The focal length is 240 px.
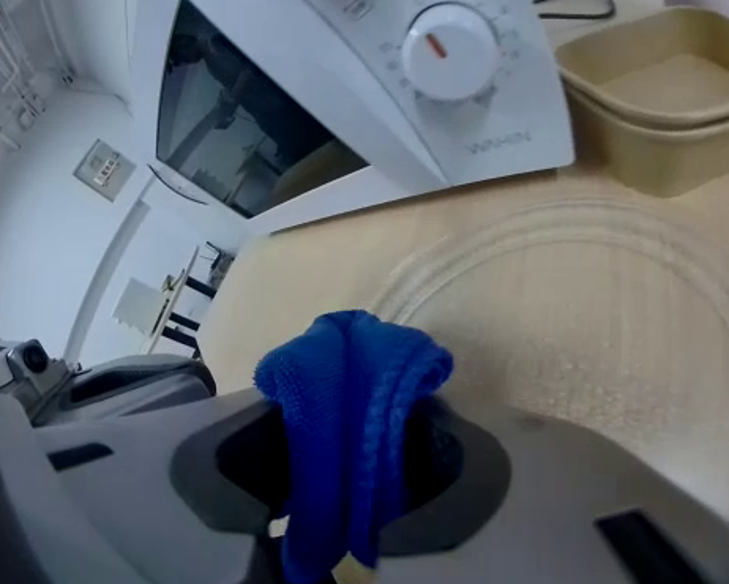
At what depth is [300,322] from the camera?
22.7cm

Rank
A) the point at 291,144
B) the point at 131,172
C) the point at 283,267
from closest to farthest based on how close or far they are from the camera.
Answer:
1. the point at 291,144
2. the point at 283,267
3. the point at 131,172

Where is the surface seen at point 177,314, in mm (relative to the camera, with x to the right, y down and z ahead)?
(-1512, 220, 1625)

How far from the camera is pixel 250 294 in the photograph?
340 millimetres

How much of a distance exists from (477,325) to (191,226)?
289.2cm

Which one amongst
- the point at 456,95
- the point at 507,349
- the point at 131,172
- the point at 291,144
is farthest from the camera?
the point at 131,172

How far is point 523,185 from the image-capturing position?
133 mm

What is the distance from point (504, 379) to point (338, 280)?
0.502 feet

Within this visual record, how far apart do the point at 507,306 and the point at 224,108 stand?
9.32 inches

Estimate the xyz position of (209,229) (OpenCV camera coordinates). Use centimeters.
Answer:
(-171.6, -66.6, 226.3)

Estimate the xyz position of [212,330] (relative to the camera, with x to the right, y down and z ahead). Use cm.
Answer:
(-27.7, 7.6, 38.9)

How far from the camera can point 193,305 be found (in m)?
2.14

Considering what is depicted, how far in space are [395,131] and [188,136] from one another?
22.0 centimetres

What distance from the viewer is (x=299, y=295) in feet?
0.82

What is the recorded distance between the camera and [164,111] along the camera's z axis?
0.14 metres

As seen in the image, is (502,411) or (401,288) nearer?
(502,411)

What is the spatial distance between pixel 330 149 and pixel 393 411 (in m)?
0.17

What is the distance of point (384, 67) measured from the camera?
0.284ft

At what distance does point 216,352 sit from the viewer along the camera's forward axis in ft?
1.10

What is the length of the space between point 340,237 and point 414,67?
0.606ft

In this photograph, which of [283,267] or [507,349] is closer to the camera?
[507,349]

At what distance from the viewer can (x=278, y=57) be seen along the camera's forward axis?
0.07 metres
